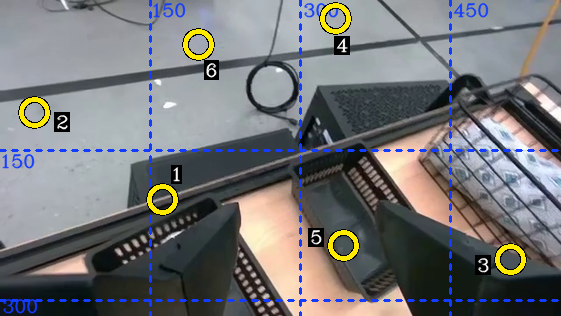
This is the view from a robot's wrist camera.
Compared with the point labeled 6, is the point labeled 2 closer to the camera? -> Yes.
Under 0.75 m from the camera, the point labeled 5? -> Yes.
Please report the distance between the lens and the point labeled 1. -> 0.282 m.
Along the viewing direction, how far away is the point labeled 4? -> 2.256 m.
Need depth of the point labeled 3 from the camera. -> 0.062 m.
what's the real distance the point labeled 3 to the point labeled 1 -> 0.279 m.
